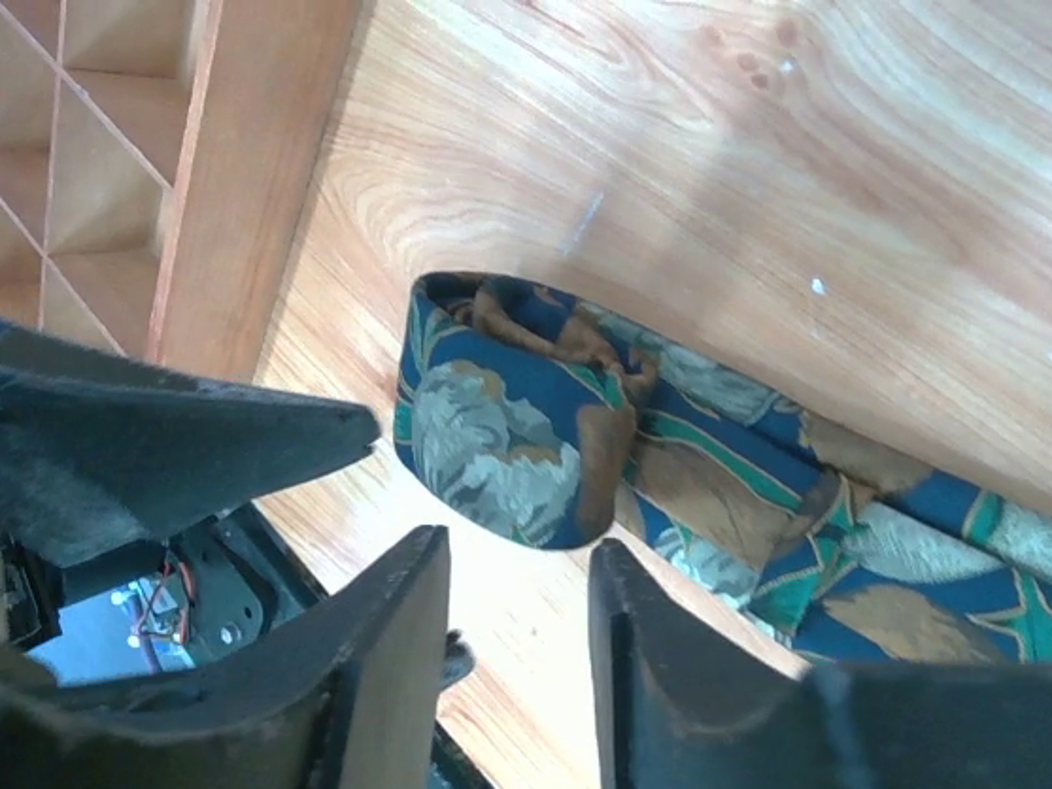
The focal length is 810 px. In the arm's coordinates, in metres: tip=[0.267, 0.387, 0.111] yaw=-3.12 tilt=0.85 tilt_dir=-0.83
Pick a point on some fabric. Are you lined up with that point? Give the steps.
Fabric: pixel (858, 548)
Spot straight below the gripper: (717, 447)
Offset right in the image: about 0.040 m
Offset up in the image: about -0.017 m
Image right, in the arm's axes = (cos(yaw), sin(yaw)) = (cos(-3.12), sin(-3.12)) = (-1.000, -0.022)
Image up, in the arm's axes = (-sin(yaw), cos(yaw)) = (0.022, -1.000)
Move = offset right * image right + offset up * image up = 0.040 * (-1.000, -0.022) + (-0.017) * (0.022, -1.000) = (-0.040, 0.016) m
New position = tip + move = (0.267, 0.387) + (-0.040, 0.016) = (0.227, 0.403) m
Length of the move = sqrt((-0.040)^2 + 0.016^2) = 0.043 m
Lined up (within 0.02 m)? 0.043 >= 0.02, so no
